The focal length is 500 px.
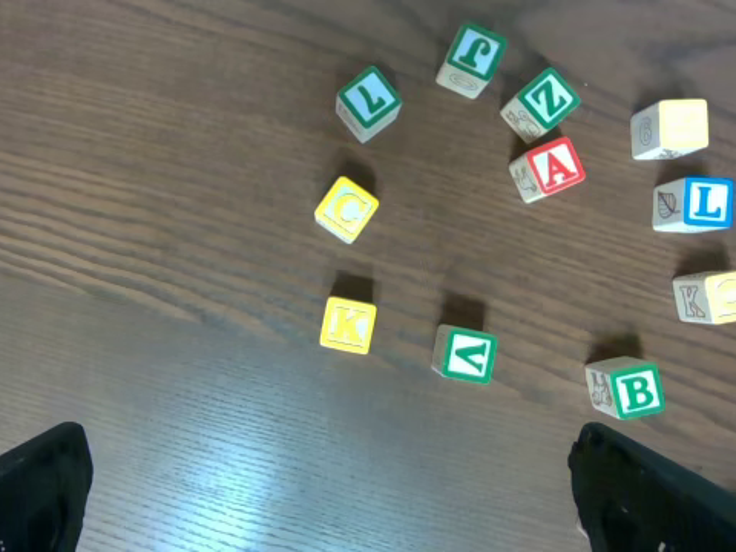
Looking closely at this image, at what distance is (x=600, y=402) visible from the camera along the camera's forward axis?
33.5cm

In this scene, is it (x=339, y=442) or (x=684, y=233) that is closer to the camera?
(x=339, y=442)

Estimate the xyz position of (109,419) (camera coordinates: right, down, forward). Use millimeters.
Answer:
(-172, 96, 317)

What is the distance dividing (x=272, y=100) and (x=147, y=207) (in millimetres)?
111

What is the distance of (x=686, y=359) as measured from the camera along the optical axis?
0.352 m

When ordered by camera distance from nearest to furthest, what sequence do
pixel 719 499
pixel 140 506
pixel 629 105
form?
pixel 719 499 < pixel 140 506 < pixel 629 105

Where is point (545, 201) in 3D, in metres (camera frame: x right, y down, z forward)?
(0.118, -0.050, 0.347)

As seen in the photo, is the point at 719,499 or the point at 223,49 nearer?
the point at 719,499

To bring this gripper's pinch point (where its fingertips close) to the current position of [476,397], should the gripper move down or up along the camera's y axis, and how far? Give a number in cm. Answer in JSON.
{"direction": "down", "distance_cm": 4.7}

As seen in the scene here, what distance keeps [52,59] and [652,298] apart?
17.26 inches

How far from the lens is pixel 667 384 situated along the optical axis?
1.151 ft

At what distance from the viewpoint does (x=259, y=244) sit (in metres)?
0.329

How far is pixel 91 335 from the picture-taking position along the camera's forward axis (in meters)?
0.317

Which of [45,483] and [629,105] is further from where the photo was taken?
[629,105]

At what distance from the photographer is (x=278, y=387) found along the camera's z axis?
32.8 cm

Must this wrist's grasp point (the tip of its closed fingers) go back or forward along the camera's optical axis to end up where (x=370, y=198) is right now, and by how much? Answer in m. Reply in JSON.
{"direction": "forward", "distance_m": 0.209}

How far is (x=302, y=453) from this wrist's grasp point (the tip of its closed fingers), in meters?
0.250

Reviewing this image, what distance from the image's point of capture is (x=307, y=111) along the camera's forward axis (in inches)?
13.16

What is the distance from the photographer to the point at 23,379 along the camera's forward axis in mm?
312

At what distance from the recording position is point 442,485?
33.6 centimetres

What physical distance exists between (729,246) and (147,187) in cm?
39.6

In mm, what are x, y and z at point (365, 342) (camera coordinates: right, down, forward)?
(-2, 40, 303)

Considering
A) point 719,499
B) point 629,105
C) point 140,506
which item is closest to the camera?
point 719,499

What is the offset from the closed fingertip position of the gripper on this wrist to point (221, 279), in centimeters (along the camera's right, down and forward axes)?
(-8.9, -3.1, 23.1)

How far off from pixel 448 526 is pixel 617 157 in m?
0.274

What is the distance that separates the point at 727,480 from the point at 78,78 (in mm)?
515

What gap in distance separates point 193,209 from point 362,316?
135 millimetres
